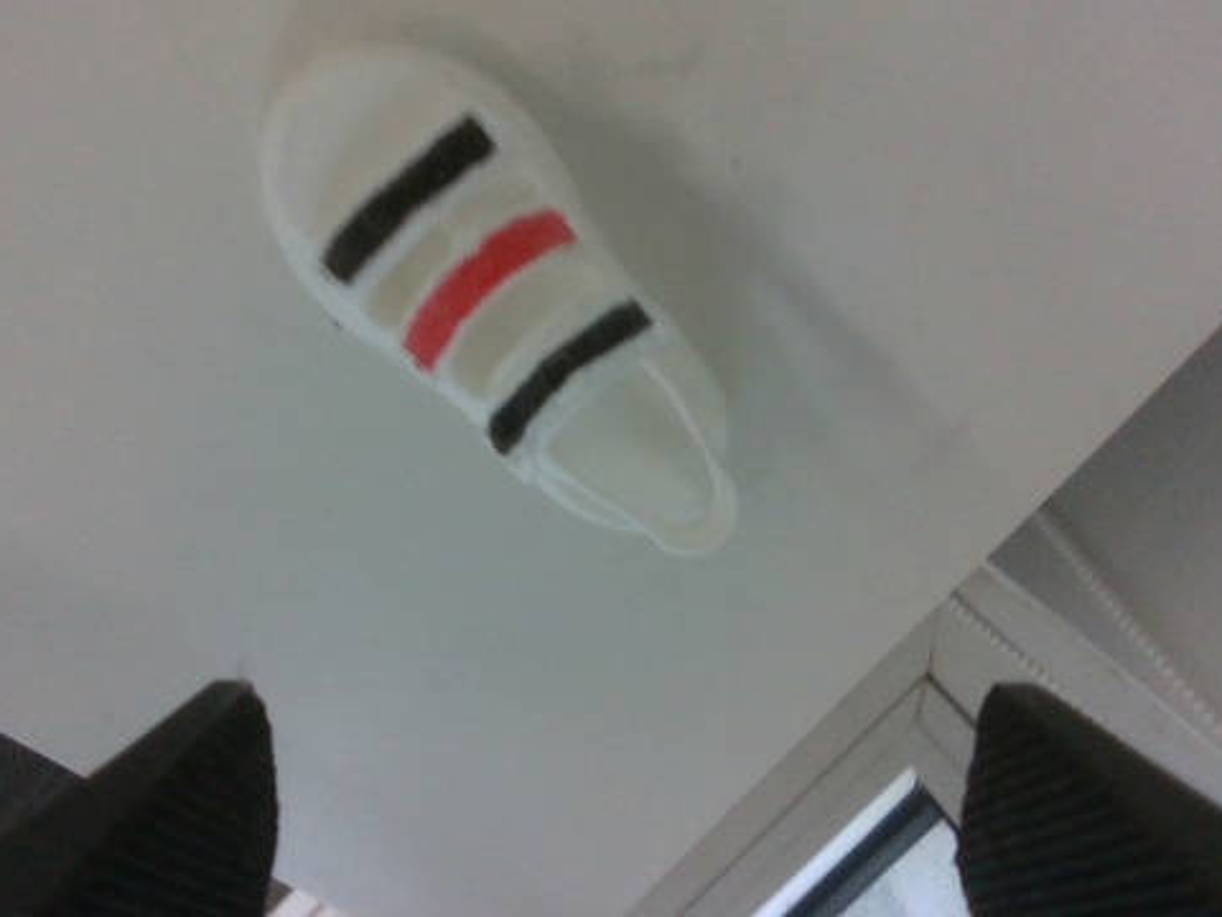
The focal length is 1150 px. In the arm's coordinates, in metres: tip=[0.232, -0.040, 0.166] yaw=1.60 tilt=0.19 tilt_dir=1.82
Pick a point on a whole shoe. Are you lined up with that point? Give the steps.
Whole shoe: at (490, 322)
Spot straight below the gripper: (488, 440)
Offset right in the image: about 0.001 m
Offset up in the image: about 0.023 m
Image right, in the arm's axes = (cos(yaw), sin(yaw)) = (cos(1.60), sin(1.60)) = (-0.029, 1.000)
Image up, in the arm's axes = (-sin(yaw), cos(yaw)) = (-1.000, -0.029)
Move = offset right * image right + offset up * image up = 0.001 * (-0.029, 1.000) + 0.023 * (-1.000, -0.029) = (-0.023, 0.000) m
Goal = tip + move = (0.232, -0.040) + (-0.023, 0.000) = (0.209, -0.040) m
Distance to move = sqrt((-0.023)^2 + 0.000^2) = 0.023 m
Lined up (within 0.02 m)? 0.023 >= 0.02, so no
